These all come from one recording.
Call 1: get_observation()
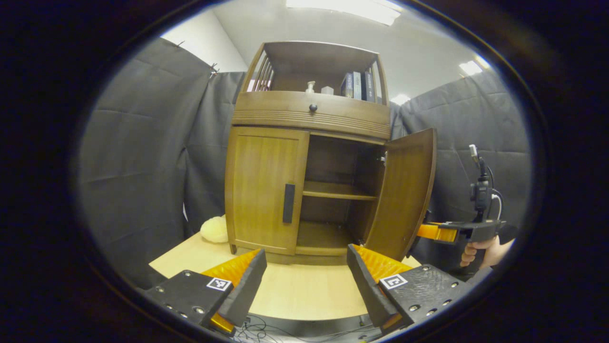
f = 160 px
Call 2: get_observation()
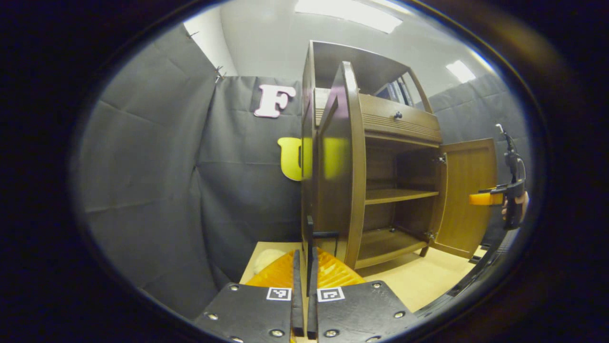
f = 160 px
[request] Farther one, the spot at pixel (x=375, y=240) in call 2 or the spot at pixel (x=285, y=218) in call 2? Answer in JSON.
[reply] {"answer": "spot at pixel (x=285, y=218) in call 2"}
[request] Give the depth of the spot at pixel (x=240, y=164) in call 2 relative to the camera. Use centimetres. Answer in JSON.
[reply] {"answer_cm": 93.6}
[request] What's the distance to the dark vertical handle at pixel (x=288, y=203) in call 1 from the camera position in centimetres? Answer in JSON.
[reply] {"answer_cm": 48.9}
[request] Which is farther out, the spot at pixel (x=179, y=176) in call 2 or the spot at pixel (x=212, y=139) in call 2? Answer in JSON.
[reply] {"answer": "spot at pixel (x=212, y=139) in call 2"}
